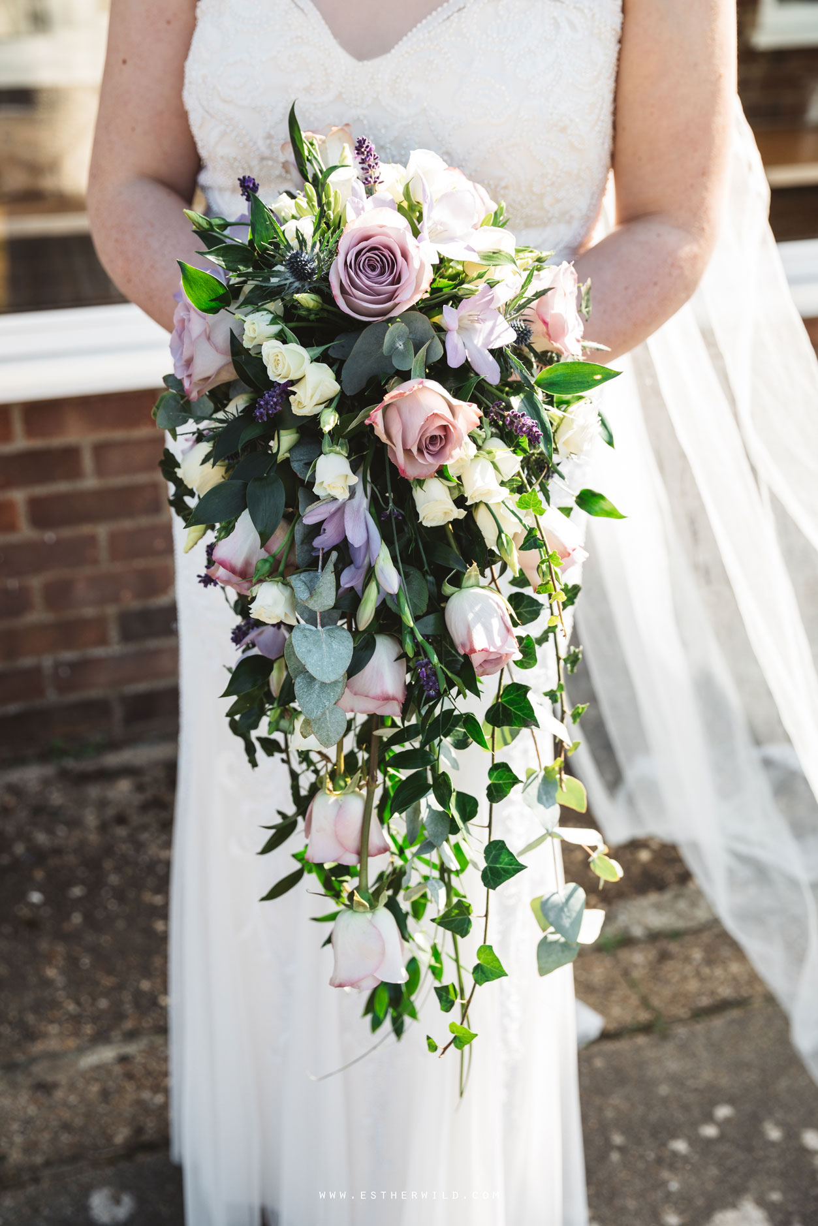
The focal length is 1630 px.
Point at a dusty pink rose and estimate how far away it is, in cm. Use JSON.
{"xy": [422, 425], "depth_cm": 91.2}
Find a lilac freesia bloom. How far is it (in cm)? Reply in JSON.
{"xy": [476, 333], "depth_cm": 94.7}
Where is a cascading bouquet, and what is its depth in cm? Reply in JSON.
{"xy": [390, 542], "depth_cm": 97.6}
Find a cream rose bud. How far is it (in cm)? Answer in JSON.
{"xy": [481, 629], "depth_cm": 95.6}
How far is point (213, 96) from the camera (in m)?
1.248
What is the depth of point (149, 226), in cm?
125.9
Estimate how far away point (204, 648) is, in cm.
139.3
